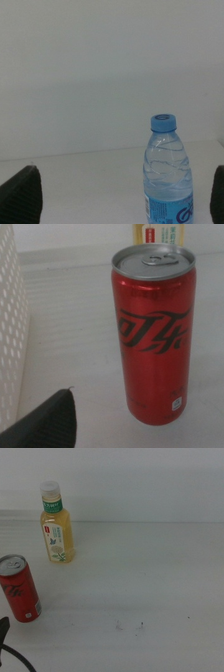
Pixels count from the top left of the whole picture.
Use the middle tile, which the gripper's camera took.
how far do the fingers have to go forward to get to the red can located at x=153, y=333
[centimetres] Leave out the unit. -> 7.4
